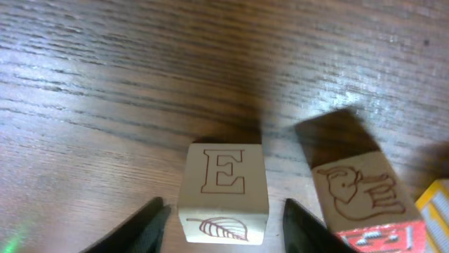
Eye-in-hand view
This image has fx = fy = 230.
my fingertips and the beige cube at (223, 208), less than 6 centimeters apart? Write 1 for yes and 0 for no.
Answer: 1
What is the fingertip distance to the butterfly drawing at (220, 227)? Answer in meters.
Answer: 0.018
